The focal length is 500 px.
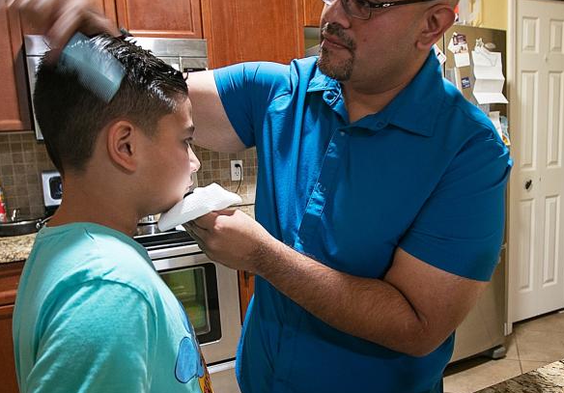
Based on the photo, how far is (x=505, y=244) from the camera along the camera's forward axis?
3.07 m

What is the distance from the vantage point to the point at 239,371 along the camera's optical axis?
1141 millimetres

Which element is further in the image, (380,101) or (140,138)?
(380,101)

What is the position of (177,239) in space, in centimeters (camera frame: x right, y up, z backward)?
(-49, -20, -230)

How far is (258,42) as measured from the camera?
2667 millimetres

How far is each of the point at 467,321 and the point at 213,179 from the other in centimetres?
168

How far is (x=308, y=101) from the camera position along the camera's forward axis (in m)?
1.05

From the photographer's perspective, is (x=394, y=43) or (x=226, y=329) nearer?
(x=394, y=43)

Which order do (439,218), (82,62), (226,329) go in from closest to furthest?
1. (82,62)
2. (439,218)
3. (226,329)

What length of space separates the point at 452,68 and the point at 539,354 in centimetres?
178

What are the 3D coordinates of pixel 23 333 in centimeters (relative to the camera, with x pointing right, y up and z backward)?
(-31, -16, -58)

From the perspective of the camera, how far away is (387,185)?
0.92 meters

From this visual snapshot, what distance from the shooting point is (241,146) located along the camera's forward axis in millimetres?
1218

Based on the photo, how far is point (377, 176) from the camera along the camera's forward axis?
3.02 ft

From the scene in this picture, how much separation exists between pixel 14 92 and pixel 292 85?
1.69 m

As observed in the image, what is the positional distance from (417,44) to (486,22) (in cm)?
248

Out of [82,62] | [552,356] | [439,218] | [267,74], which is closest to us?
[82,62]

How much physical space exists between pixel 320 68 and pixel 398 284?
44cm

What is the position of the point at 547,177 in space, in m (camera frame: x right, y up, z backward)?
(1.77, 0.13, -3.43)

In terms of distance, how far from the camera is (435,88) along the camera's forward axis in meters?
0.94

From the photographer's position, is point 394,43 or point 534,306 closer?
point 394,43

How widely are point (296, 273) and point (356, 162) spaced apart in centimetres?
24

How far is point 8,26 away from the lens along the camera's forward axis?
7.17 ft
